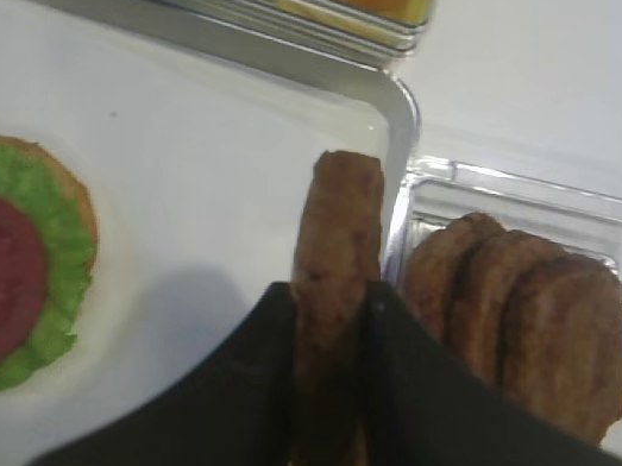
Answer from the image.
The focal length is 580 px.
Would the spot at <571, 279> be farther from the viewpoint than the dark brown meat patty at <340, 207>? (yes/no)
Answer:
Yes
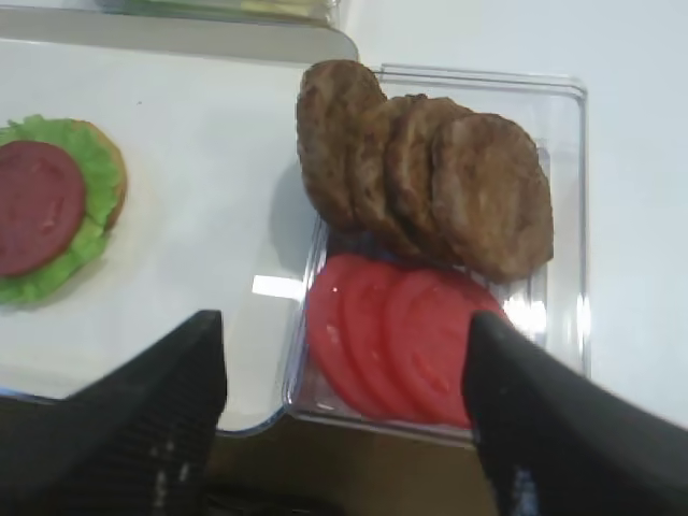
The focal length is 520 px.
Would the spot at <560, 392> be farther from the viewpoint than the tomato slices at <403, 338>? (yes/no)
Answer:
No
